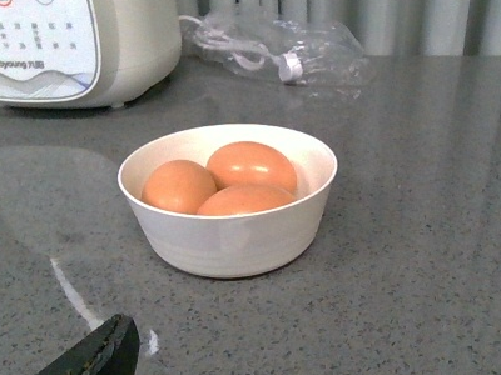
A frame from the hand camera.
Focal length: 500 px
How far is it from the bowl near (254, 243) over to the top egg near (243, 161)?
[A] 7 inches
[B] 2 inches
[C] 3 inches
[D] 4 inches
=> [C]
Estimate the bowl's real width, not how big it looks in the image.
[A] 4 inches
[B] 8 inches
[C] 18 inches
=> [A]
